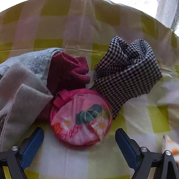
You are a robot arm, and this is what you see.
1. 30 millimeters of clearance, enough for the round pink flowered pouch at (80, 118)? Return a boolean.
False
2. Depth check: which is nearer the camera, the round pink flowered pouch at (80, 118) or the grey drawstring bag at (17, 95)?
The grey drawstring bag.
